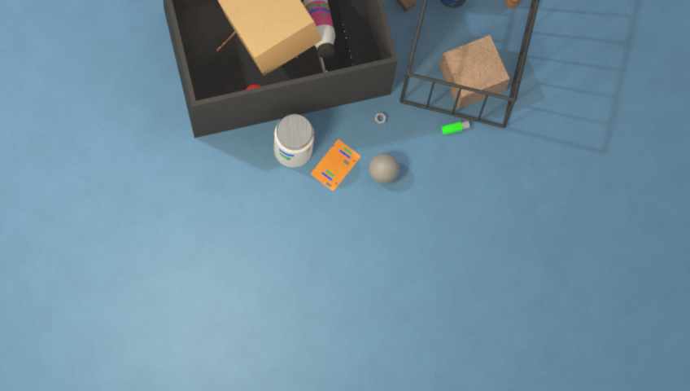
Give me the depth of the bottle @ (322,26). Answer in metres. Number only.
Answer: 4.59
What's the range from the camera to the spot at pixel (70,243), in metres? Number only.
Answer: 4.64
Depth of the plug @ (455,127) from the viewer, in metres? Number only.
Answer: 4.71
Distance of the box @ (474,70) from the lens, in metres? Number only.
Answer: 4.67
Camera distance of the ball @ (384,168), in metres? Number only.
Answer: 4.64
